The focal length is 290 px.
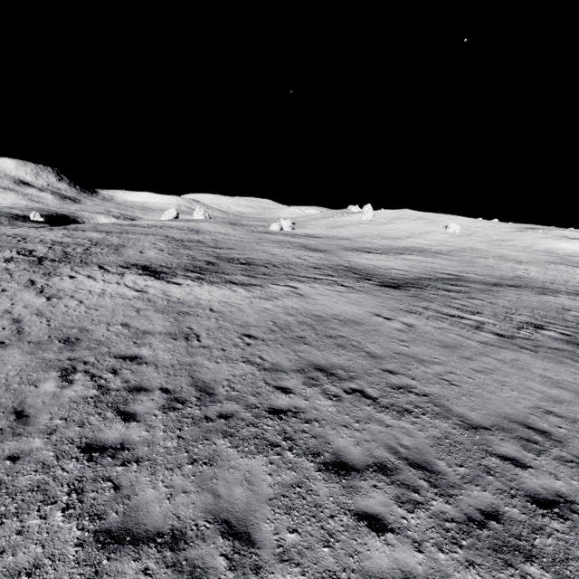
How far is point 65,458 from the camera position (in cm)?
580

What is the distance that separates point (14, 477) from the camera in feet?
17.5

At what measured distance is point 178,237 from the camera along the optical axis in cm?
4778

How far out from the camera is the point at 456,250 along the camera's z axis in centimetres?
5622

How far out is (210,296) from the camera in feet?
57.5

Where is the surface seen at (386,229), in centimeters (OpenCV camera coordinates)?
(2555, -1581, 7606)

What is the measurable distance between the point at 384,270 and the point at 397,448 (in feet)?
91.9

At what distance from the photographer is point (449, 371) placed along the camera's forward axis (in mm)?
10805

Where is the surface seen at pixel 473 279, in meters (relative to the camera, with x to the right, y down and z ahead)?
(20.81, -1.18, 32.72)

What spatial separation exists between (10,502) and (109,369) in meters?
4.34

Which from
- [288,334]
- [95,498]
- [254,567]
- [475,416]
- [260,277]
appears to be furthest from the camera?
[260,277]

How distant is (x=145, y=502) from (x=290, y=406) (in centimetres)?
392

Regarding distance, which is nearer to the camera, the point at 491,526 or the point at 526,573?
the point at 526,573

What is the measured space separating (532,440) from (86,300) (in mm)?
18528

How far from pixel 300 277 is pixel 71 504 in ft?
70.8

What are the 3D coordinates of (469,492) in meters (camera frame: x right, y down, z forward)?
(3.64, 4.10, 5.84)

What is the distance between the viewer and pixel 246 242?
48594 millimetres

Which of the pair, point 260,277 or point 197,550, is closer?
point 197,550

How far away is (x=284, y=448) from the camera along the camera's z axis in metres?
6.54

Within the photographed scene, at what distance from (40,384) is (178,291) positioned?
400 inches

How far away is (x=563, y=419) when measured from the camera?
8.52m

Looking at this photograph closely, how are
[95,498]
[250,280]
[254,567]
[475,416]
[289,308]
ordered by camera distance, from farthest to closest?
[250,280] → [289,308] → [475,416] → [95,498] → [254,567]

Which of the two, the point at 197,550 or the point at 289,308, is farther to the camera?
the point at 289,308
